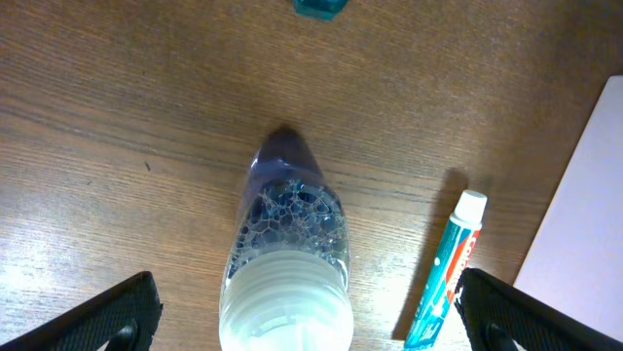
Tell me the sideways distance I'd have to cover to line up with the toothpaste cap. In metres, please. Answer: right 0.111 metres
